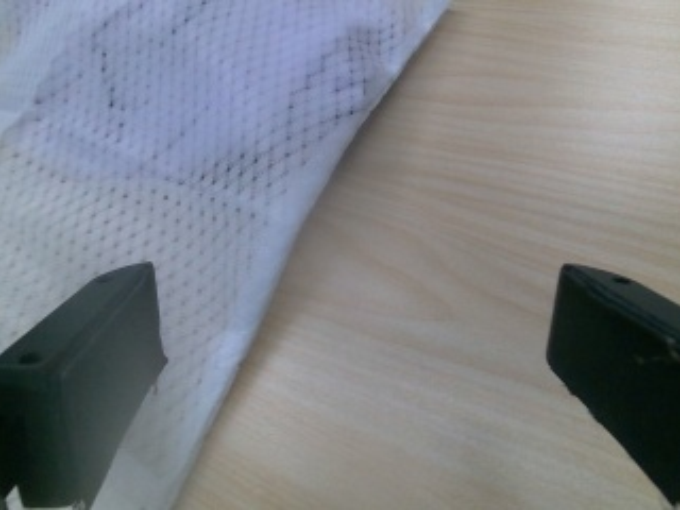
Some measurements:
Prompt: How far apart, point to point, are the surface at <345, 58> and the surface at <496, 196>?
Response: Roughly 86 mm.

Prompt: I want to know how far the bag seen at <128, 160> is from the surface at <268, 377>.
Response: I get 109 mm.

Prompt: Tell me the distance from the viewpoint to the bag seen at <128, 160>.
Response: 191 mm.

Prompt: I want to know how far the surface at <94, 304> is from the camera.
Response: 76 mm from the camera.

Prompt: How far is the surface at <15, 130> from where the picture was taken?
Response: Looks like 222 mm.

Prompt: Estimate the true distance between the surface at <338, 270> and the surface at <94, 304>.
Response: 123 mm or so.

